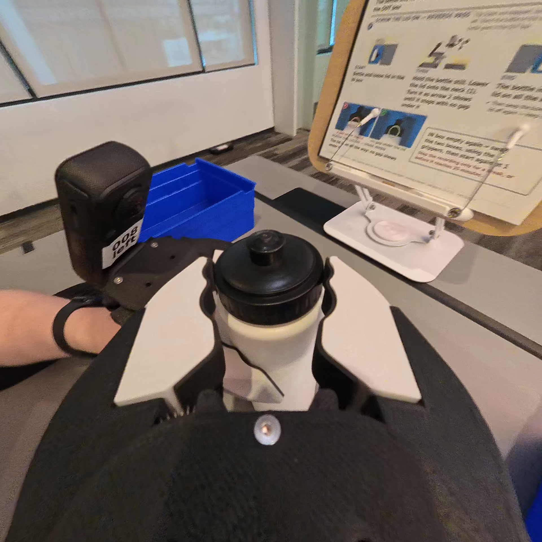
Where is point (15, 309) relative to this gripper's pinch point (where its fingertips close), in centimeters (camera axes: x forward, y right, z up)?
(12.1, -29.8, -5.1)

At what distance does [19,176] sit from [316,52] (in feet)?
11.01

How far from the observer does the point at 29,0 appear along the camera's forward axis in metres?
1.60

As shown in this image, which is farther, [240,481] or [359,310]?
[359,310]

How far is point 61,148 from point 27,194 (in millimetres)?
518

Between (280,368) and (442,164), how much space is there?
31.0 centimetres

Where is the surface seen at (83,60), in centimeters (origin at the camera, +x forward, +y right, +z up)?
(189.9, -156.2, 175.7)

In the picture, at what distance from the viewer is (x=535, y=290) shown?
35.2cm

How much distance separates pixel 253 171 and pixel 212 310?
683 mm

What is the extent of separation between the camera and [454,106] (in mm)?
261

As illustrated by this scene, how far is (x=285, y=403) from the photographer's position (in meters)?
0.18

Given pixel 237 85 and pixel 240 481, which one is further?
pixel 237 85

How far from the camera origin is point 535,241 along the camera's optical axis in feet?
4.70

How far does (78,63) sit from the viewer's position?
1.89m

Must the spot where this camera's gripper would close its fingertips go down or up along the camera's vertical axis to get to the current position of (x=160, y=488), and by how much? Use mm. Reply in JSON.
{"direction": "down", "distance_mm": 46}

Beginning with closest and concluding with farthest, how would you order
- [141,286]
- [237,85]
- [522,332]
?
[141,286], [522,332], [237,85]

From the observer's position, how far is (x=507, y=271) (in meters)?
0.38

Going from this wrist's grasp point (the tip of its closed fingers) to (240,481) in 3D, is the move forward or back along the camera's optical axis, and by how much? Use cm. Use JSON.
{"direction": "back", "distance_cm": 10.3}

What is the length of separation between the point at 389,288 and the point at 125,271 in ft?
1.19

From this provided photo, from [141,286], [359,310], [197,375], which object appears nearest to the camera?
[197,375]

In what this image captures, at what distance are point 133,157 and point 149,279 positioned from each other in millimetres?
83

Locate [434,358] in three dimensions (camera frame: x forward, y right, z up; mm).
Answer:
(71, 51, -27)

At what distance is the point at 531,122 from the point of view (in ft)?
0.73

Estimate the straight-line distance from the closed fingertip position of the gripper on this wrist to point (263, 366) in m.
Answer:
0.07

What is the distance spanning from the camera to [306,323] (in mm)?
132

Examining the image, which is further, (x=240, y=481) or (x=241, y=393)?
(x=241, y=393)

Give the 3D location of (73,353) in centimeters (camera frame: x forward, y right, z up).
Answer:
(24.3, -21.2, -8.9)
